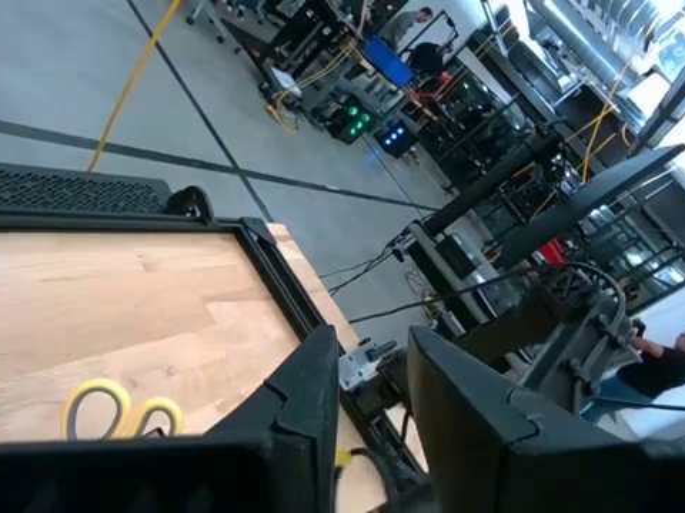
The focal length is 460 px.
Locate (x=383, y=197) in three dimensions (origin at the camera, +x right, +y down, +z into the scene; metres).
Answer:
(0.425, -0.622, 4.886)

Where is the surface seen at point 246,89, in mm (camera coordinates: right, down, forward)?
(-850, -1478, 4058)

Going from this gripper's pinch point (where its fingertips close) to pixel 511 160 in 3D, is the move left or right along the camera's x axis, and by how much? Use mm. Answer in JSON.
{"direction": "right", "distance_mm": 417}

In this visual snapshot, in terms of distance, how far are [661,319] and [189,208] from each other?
5118mm

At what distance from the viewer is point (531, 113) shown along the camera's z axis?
4.621m

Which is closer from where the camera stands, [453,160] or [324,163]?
[324,163]

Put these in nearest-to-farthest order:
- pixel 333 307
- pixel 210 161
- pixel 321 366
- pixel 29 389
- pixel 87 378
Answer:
pixel 321 366 < pixel 29 389 < pixel 87 378 < pixel 333 307 < pixel 210 161

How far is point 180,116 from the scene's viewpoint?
2871 mm

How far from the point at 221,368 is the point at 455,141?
4.728 meters

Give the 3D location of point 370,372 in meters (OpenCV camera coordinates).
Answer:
(0.047, 0.198, 0.787)

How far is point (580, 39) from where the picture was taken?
4.290m

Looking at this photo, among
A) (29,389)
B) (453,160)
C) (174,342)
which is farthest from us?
(453,160)

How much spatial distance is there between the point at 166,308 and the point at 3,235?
0.190 metres

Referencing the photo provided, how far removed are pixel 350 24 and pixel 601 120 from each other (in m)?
2.538

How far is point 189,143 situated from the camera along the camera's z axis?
2.743 metres

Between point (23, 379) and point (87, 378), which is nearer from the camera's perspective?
point (23, 379)

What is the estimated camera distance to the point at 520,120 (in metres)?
4.664

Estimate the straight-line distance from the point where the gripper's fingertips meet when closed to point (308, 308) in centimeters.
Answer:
69.6

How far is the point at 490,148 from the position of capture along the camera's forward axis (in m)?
4.828

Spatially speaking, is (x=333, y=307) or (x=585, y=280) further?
(x=333, y=307)

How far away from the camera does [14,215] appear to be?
475 mm

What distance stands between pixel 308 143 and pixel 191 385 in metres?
4.065

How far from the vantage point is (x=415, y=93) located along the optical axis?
15.424ft

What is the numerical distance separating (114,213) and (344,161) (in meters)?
4.333

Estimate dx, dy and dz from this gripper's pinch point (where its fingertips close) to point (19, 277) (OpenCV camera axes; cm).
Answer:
(-33.3, 0.1, 34.3)

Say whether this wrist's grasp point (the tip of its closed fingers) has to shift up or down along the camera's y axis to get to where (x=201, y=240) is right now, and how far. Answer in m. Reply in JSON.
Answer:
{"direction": "up", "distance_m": 0.046}

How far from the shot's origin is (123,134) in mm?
2298
